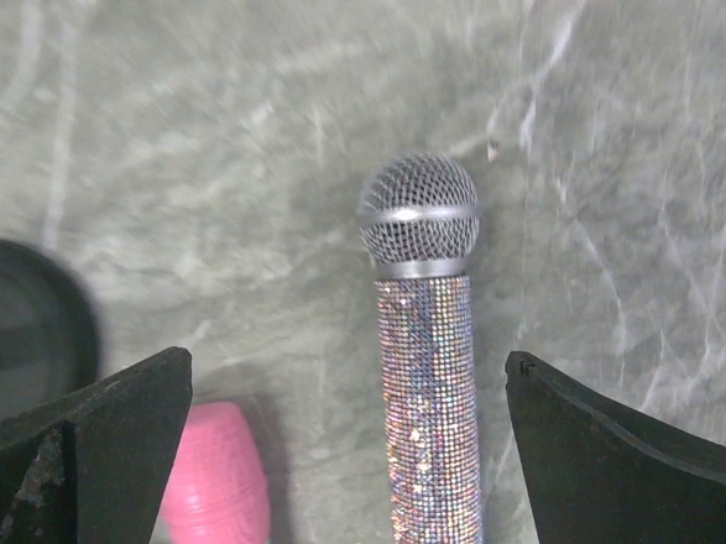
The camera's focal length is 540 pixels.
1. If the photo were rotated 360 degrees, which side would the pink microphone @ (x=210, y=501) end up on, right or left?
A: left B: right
A
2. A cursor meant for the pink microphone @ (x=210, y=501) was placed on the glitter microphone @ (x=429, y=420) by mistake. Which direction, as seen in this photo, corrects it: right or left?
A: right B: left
B
